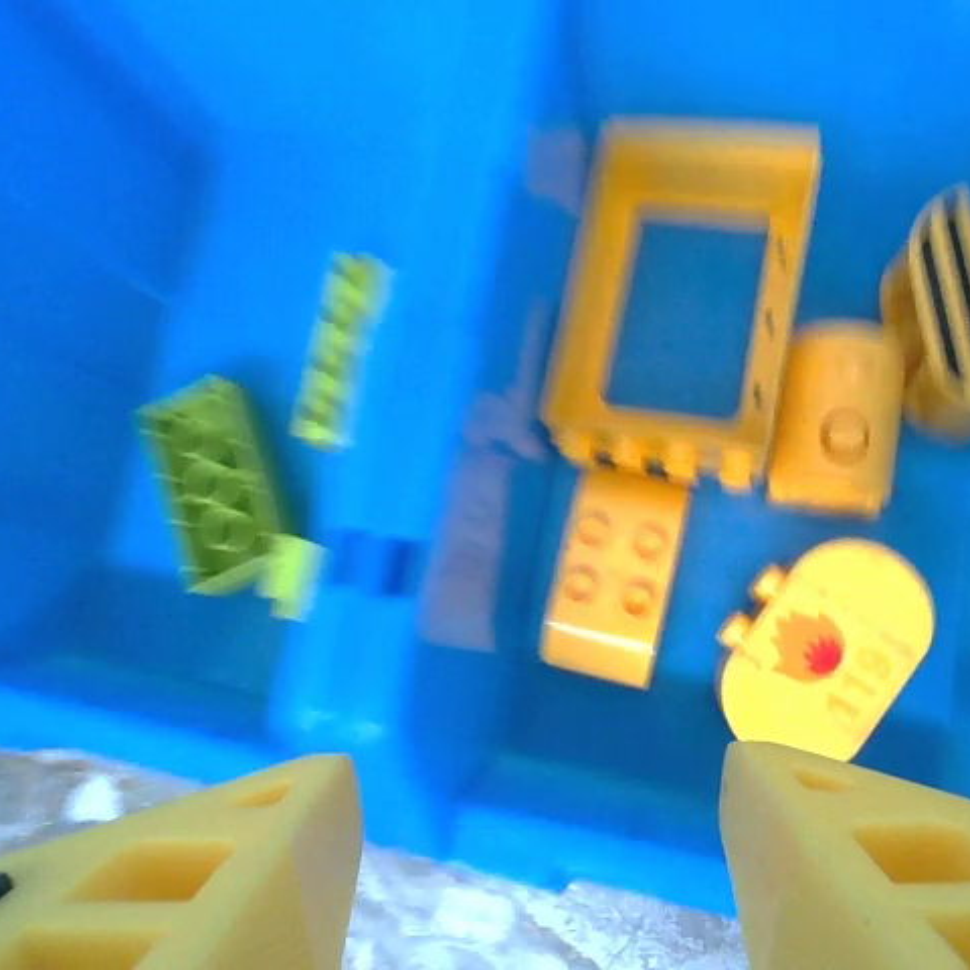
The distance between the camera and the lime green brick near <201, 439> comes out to 0.26 m.
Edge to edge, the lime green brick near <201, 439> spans 0.03 m.
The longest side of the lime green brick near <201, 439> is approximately 0.07 m.
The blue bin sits 0.26 m from the camera.
